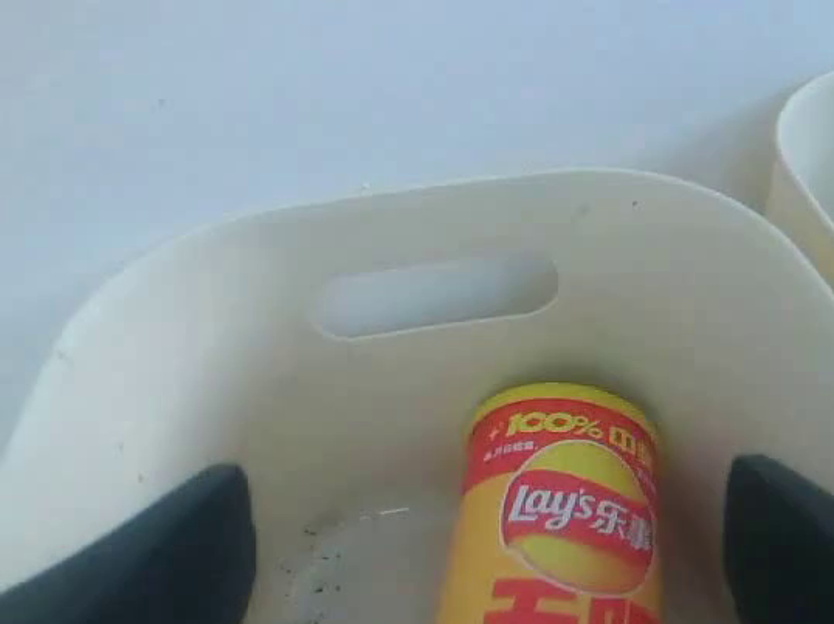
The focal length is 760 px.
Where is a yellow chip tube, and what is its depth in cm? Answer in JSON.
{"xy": [565, 606], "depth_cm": 19.2}
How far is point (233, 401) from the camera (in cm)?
23.1
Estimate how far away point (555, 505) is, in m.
0.211
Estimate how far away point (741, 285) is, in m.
0.202
